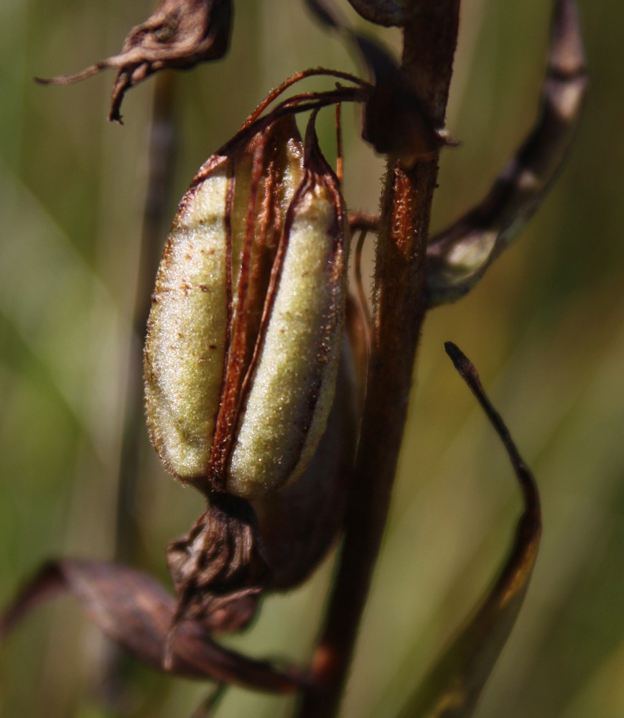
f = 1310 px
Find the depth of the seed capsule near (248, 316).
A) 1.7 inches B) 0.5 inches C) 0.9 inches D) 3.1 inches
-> A)
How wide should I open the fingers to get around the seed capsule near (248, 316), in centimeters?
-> 0.6 centimeters
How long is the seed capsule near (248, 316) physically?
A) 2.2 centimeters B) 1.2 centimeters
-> B)
